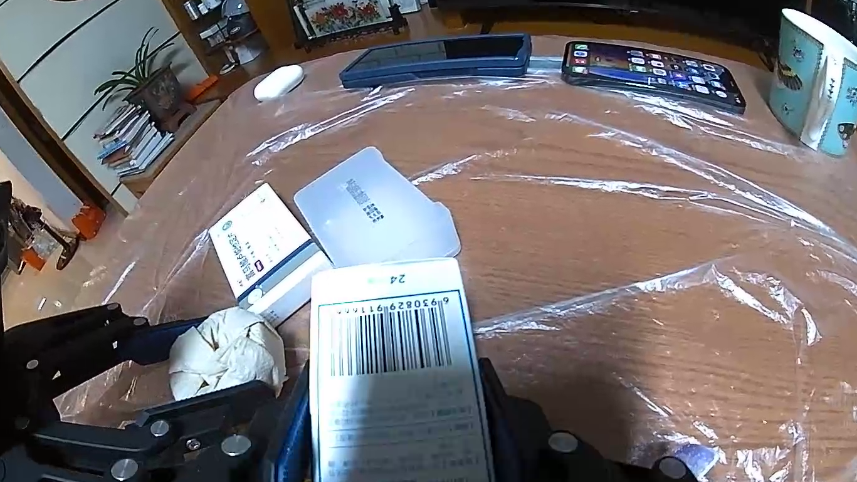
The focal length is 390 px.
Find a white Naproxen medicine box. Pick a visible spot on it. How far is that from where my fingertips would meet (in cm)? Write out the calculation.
Where the fingertips would meet: at (402, 385), depth ~ 12.9 cm
White Naproxen medicine box: at (397, 397), depth ~ 9.3 cm
Forward = object depth - fingertip depth = 9.3 - 12.9 = -3.6 cm
Right of the fingertips ~ -0.2 cm
Down from the fingertips ~ -0.7 cm
Straight-line distance = sqrt(forward**2 + right**2 + down**2) = sqrt((-3.6)**2 + (-0.2)**2 + (-0.7)**2) = 3.7 cm
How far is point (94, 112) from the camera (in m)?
1.142
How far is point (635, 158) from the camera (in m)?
0.175
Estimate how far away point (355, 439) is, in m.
0.088
